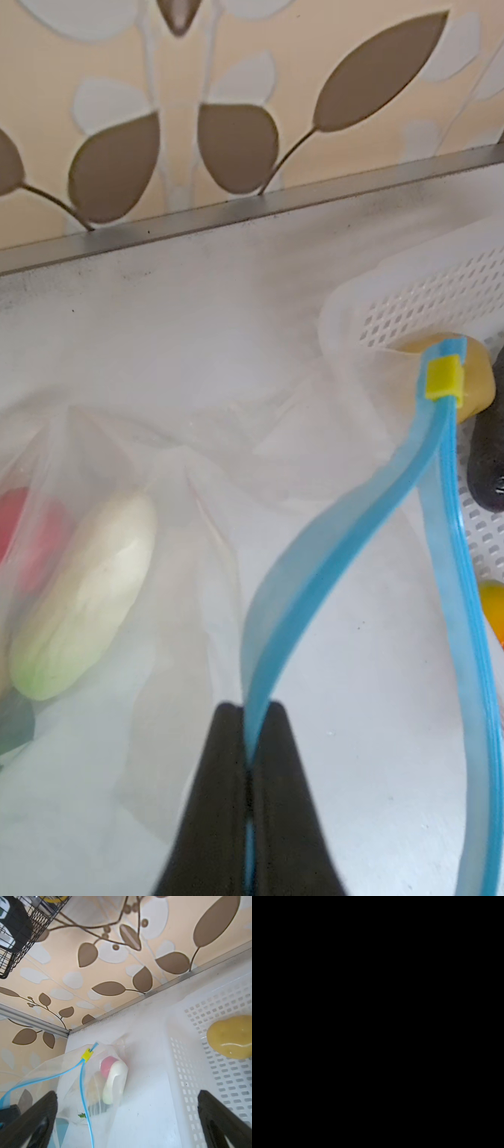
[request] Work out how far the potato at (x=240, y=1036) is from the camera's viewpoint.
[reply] 8.8 in, roughly.
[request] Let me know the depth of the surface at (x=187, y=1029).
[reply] Looks like 11.5 in.
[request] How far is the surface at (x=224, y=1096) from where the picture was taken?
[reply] It's 9.9 in away.
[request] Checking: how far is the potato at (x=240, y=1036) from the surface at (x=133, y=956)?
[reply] Best guess: 11.7 in.
